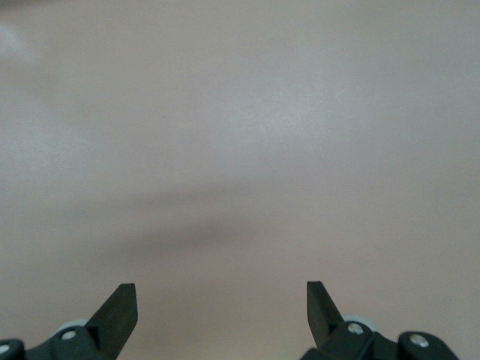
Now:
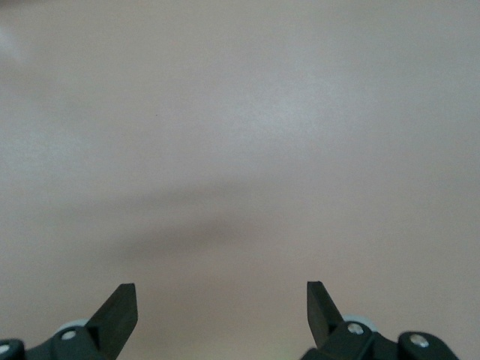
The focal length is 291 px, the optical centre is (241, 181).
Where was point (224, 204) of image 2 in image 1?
[231, 206]
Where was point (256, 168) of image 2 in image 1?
[263, 171]
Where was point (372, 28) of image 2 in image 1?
[381, 33]
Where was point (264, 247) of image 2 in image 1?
[270, 250]
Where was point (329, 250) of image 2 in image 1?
[335, 254]
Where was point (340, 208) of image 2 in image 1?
[347, 212]
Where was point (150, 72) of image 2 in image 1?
[158, 74]
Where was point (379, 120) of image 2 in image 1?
[387, 124]
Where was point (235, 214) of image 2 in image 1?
[241, 217]
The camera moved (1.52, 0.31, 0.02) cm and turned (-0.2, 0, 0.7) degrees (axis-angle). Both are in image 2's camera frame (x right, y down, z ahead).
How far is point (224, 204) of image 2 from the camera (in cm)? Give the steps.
Match in image 1: (231, 206)
Lens distortion: small
Corrected for the turn = (231, 206) rotated by (0.2, 0, -0.7) degrees = (231, 205)
Parallax in x = 231 - 224 = 7 px, too small to triangulate
Estimated depth ≈ 64.0 cm
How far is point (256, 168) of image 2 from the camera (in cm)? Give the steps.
Match in image 1: (263, 171)
Lens distortion: small
Corrected for the turn = (263, 171) rotated by (0.2, 0, -0.7) degrees = (263, 170)
Parallax in x = 263 - 256 = 7 px, too small to triangulate
Estimated depth ≈ 63.1 cm
